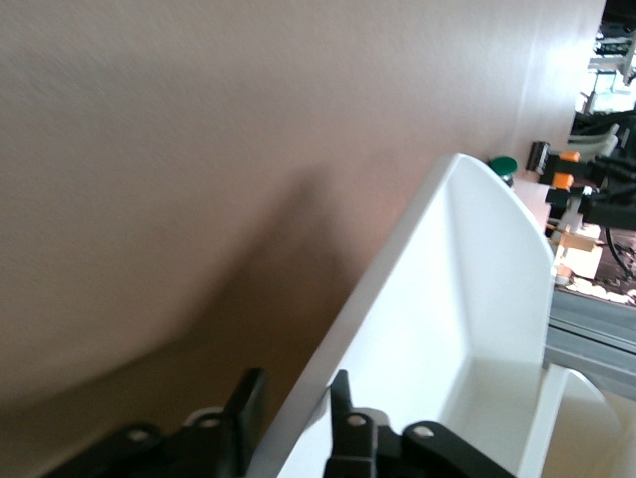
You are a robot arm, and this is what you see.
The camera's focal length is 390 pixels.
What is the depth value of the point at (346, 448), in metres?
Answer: Roughly 0.100 m
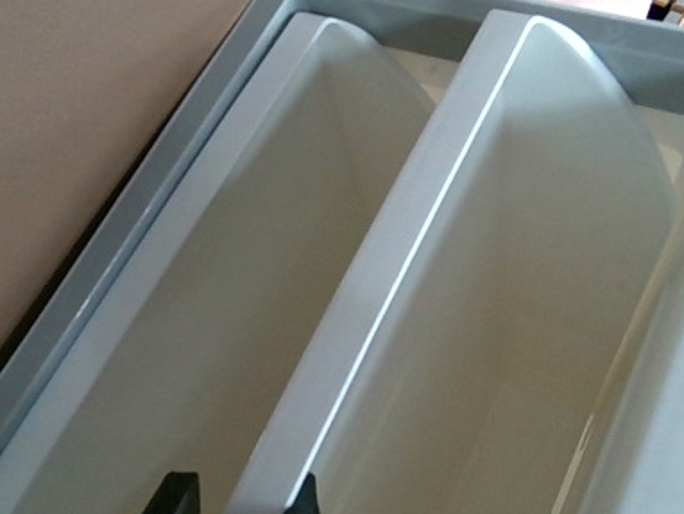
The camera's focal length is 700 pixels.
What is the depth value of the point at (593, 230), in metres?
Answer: Roughly 0.258 m
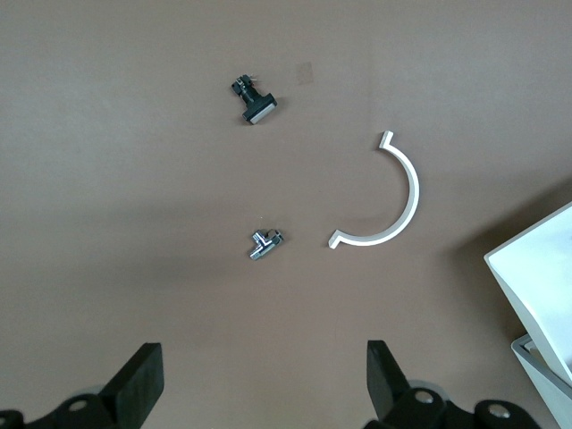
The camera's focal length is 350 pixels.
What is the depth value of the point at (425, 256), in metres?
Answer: Roughly 0.560 m
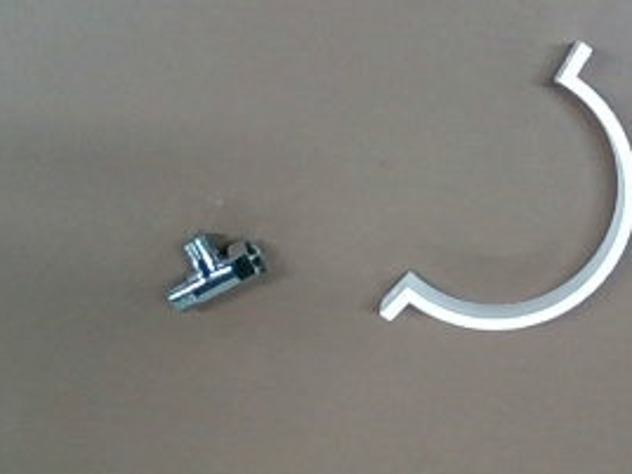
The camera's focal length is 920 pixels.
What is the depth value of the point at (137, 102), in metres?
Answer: Roughly 0.549 m
